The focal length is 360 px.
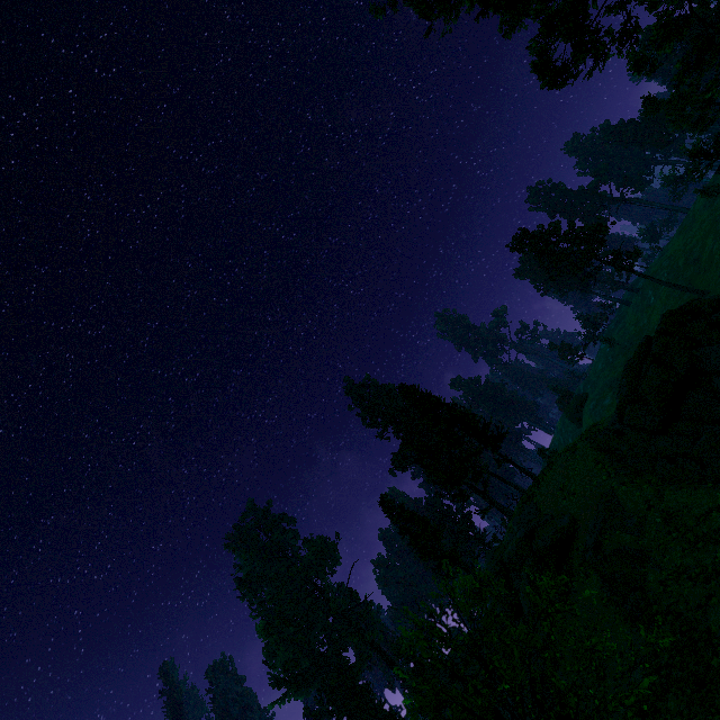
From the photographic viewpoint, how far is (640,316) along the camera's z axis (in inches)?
2440

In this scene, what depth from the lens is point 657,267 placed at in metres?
61.0

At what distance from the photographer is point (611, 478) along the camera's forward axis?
22438 millimetres

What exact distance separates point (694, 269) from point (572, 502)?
4592cm

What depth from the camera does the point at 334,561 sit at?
7319 centimetres

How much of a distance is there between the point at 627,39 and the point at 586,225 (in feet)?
99.5

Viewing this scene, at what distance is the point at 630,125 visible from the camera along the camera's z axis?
7738 cm

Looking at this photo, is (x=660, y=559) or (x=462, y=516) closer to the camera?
(x=660, y=559)

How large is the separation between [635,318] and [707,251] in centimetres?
1881

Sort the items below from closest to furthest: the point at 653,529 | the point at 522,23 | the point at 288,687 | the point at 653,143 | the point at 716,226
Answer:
the point at 653,529 → the point at 522,23 → the point at 716,226 → the point at 288,687 → the point at 653,143

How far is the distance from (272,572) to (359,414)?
36380 millimetres

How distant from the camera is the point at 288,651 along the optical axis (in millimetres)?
64500

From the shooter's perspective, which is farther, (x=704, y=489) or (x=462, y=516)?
(x=462, y=516)

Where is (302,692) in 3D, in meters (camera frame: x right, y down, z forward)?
(-11.01, 63.20, 68.44)

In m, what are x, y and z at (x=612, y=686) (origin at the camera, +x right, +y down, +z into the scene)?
(13.25, 17.15, 18.89)

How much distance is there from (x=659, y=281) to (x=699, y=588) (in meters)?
41.0

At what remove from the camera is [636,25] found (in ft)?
68.5

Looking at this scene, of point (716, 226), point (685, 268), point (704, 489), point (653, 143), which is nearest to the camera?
point (704, 489)

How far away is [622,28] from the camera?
2142 centimetres

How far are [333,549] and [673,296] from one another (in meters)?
71.7

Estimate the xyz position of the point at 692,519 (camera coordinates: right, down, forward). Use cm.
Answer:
(1638, 784, 1773)

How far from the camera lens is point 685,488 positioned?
1873 cm

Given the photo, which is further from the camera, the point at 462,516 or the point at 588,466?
the point at 462,516
